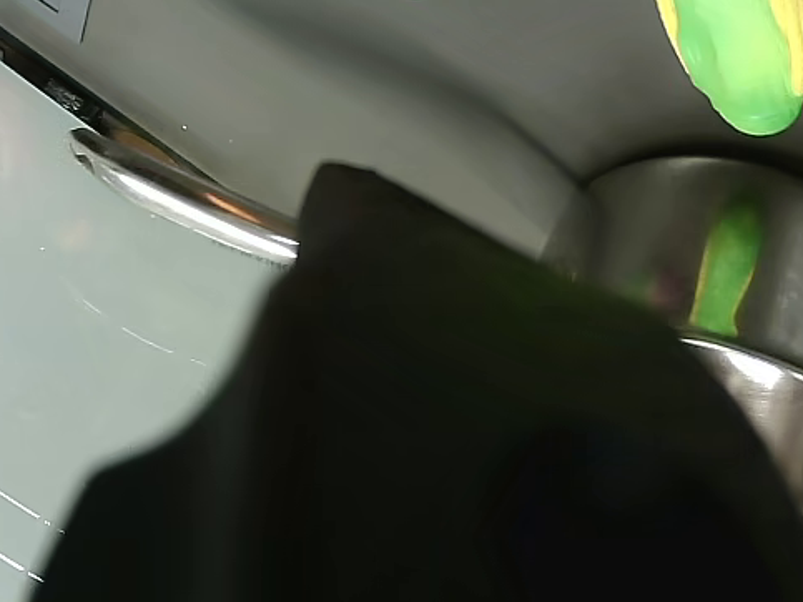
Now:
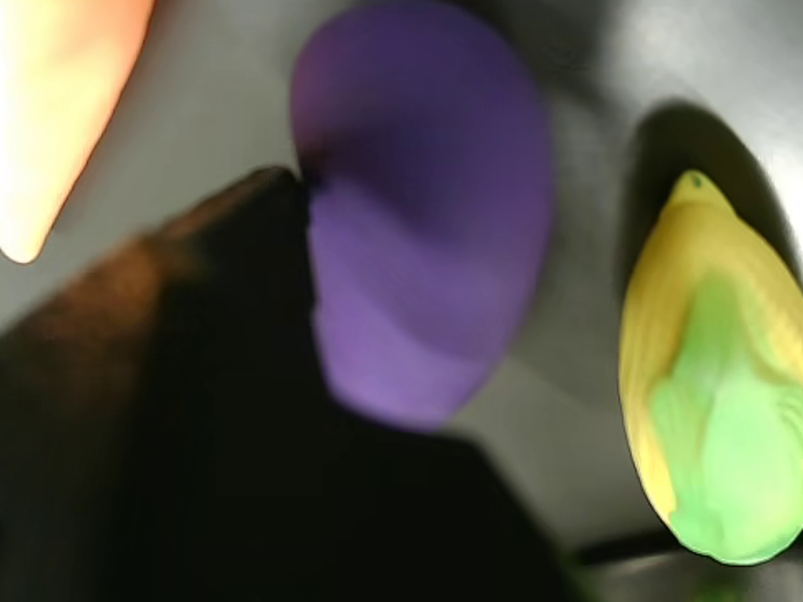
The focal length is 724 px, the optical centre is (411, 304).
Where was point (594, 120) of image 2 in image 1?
out of view
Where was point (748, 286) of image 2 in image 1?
out of view
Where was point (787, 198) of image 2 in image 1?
out of view
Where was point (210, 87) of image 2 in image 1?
out of view
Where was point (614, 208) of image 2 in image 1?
out of view
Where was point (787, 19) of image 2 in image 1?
out of view
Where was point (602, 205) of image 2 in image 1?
out of view
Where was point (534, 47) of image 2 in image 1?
out of view
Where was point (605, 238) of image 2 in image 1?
out of view
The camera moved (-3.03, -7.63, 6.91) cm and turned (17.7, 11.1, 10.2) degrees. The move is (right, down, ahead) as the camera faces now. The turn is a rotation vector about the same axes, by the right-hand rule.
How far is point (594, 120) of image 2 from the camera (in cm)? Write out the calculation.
In image 1: out of view, so can't triangulate
Depth ≈ 13.1 cm
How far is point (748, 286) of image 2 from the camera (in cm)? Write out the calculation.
In image 1: out of view, so can't triangulate
Depth ≈ 11.5 cm
